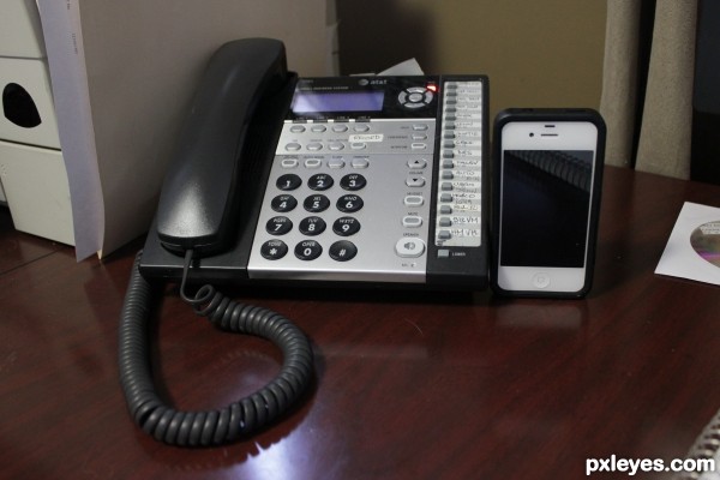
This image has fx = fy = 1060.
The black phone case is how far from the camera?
67.1 cm

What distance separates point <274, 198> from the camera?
72.5 cm

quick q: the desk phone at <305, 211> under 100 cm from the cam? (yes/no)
yes

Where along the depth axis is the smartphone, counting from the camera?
67.4 cm

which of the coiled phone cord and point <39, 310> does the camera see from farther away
point <39, 310>

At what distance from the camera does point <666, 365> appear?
63.3 cm

